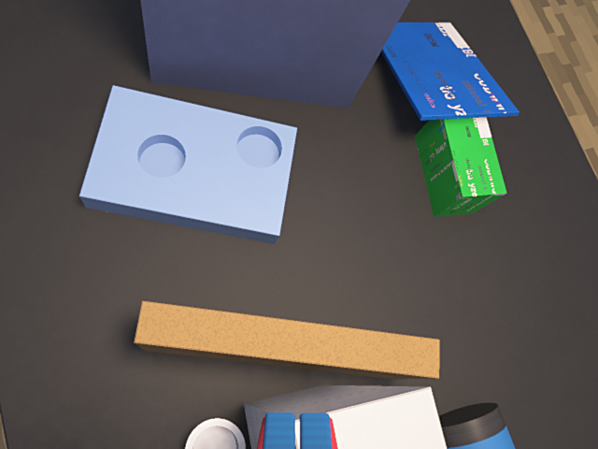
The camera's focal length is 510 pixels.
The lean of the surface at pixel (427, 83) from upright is 66°.
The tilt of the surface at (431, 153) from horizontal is 90°.
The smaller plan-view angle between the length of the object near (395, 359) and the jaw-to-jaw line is 6°.
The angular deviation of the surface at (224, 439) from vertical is 90°.
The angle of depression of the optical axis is 70°.
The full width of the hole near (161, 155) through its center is 1.5 inches.
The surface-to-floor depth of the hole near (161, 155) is 0.6 inches.
